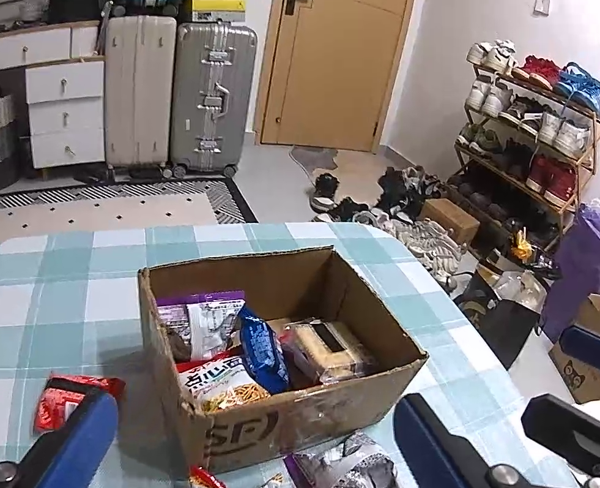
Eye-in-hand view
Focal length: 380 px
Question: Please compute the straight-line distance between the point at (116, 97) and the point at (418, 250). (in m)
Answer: 1.59

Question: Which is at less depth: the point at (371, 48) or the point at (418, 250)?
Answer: point at (418, 250)

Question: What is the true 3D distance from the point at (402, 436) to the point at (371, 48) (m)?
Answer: 2.83

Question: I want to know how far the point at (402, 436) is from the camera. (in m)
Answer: 0.10

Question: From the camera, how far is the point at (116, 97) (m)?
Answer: 1.57

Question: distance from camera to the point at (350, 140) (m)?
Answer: 2.87

